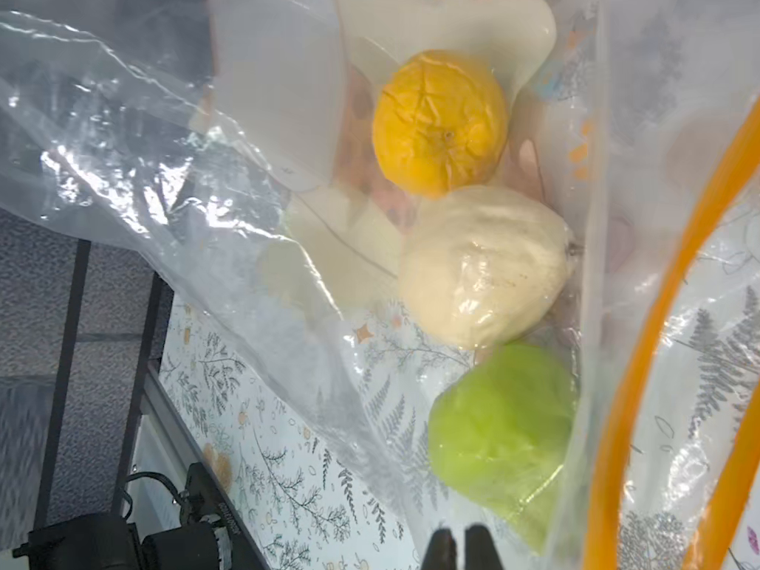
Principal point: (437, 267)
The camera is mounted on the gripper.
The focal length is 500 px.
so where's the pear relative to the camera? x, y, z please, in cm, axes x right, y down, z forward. (2.1, 6.0, 19.9)
